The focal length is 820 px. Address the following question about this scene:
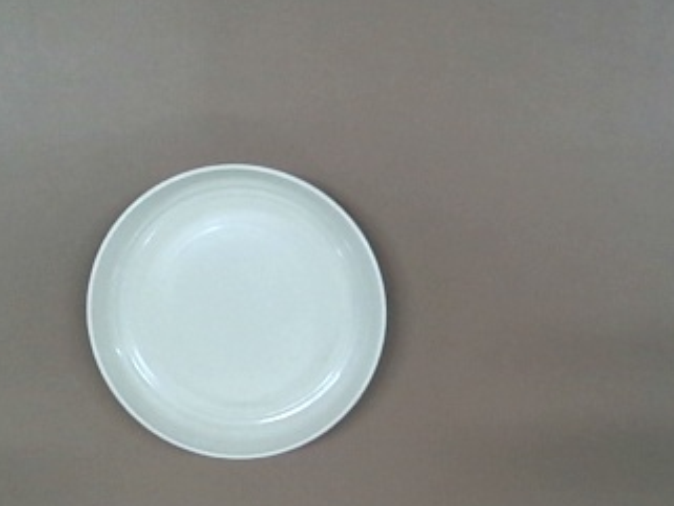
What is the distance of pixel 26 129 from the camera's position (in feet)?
1.807

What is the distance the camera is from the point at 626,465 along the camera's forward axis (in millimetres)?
571

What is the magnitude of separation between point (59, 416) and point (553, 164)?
38.6 centimetres

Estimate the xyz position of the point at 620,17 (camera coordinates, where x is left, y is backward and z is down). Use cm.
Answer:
(-18.5, -53.7, -15.3)

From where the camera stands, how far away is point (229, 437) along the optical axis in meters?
0.561

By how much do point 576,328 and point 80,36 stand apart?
38.8cm

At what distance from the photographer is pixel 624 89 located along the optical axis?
21.35 inches

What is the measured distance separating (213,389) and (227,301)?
6.4 cm

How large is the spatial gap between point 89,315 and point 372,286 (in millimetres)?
190

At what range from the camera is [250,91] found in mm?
546

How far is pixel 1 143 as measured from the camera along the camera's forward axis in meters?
0.552

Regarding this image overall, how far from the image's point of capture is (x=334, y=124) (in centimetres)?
54.8

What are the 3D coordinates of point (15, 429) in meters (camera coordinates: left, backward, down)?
(0.231, -0.575, 0.127)

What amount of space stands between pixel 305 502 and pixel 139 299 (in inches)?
7.38

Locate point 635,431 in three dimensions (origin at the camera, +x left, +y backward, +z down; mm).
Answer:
(-210, -568, 126)

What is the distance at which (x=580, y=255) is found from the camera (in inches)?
21.85

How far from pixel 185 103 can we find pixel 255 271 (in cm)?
12.1

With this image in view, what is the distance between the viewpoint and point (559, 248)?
1.819 ft
